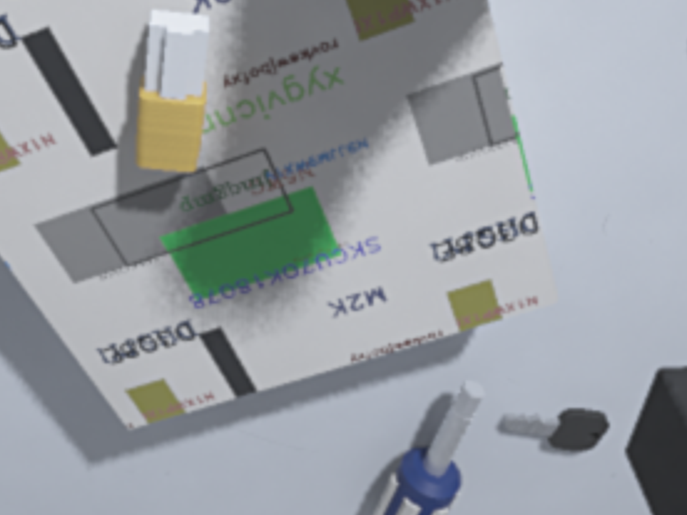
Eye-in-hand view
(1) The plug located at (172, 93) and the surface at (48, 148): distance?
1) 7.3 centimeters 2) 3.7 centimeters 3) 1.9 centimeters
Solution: 2
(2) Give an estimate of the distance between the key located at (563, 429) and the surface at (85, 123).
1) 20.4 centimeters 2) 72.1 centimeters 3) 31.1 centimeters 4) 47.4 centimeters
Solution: 1
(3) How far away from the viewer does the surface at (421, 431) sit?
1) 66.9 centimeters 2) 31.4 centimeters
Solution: 2
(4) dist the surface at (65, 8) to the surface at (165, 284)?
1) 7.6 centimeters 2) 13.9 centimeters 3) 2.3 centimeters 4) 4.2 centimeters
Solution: 1
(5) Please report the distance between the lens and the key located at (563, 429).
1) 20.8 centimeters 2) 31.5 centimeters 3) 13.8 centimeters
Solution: 2
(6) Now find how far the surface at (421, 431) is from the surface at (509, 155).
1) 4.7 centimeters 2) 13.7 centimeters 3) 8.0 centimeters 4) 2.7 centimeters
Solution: 2
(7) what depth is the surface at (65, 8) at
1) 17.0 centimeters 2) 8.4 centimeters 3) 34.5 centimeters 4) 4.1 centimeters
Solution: 1
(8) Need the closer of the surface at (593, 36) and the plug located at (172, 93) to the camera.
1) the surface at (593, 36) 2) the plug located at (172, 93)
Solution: 2
